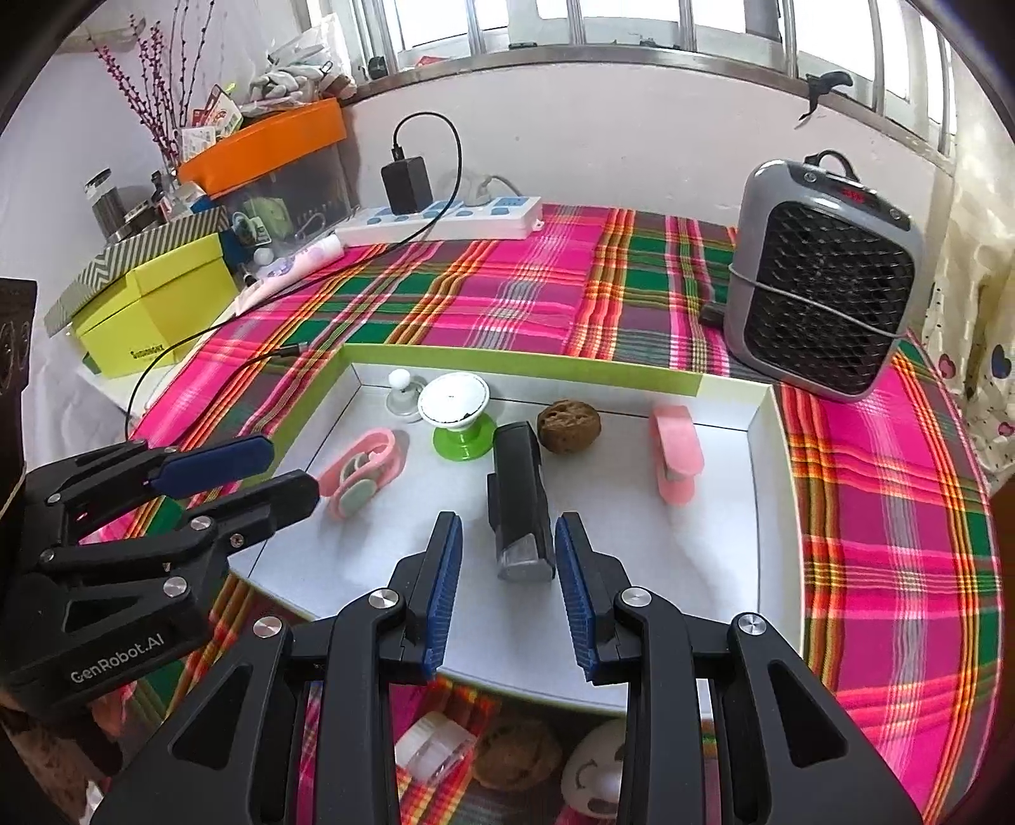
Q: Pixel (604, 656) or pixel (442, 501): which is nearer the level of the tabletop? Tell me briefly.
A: Pixel (442, 501) is lower.
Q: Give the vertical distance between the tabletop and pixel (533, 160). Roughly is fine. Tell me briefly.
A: Its height is 5 cm.
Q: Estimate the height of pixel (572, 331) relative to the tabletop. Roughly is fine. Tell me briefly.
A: It's 0 cm up.
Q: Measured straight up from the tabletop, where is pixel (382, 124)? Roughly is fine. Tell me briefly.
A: It's 14 cm up.
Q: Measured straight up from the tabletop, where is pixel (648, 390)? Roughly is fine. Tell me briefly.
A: It's 2 cm up.
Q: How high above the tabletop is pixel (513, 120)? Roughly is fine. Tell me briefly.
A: Its height is 11 cm.
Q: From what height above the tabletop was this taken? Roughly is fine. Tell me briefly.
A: The camera is at 16 cm.
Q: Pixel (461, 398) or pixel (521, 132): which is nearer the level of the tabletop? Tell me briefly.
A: Pixel (461, 398) is lower.
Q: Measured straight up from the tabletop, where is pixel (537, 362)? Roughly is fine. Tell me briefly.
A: Its height is 3 cm.
